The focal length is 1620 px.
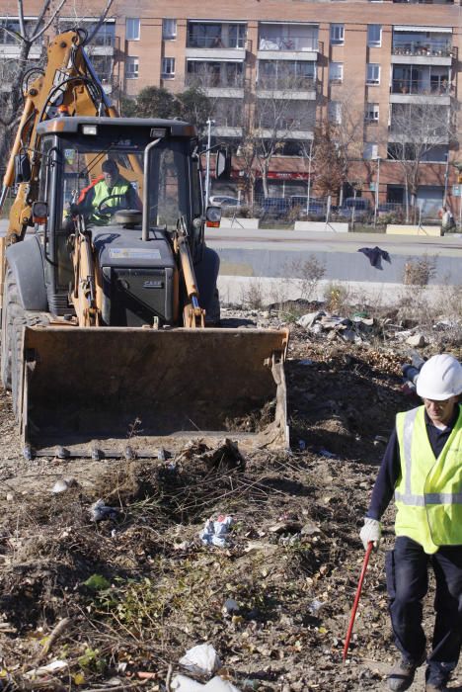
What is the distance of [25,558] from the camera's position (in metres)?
8.98

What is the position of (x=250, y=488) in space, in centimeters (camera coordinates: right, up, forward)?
(14, -101, 1149)

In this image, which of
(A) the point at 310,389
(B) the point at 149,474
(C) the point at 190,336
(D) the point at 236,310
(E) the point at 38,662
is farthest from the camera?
(D) the point at 236,310

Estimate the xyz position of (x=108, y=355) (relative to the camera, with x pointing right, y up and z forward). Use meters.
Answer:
(-1.00, -0.08, 13.12)

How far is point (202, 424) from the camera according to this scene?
13.5m

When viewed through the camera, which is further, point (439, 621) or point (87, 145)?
point (87, 145)

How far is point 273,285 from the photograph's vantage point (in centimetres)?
2796

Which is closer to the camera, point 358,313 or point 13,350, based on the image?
point 13,350

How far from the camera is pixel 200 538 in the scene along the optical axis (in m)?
10.2

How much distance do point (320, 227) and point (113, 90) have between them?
16.1 metres

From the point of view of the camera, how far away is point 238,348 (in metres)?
13.4

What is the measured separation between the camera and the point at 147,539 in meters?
10.1

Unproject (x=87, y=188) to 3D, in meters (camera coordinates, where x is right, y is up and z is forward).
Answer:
(-1.30, 1.43, 14.68)

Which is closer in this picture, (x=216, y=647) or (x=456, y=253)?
(x=216, y=647)

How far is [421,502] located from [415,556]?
10.1 inches

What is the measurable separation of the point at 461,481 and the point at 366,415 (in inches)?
336

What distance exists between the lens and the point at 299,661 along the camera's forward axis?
26.5 ft

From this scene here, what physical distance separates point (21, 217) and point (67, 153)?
281 cm

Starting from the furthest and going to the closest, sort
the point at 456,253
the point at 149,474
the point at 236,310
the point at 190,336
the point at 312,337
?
the point at 456,253 > the point at 236,310 > the point at 312,337 > the point at 190,336 > the point at 149,474

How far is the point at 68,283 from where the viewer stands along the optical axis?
14.9 meters

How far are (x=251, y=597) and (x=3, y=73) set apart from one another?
43.1 meters

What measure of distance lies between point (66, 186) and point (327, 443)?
3.29 meters

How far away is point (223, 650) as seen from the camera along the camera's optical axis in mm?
8138
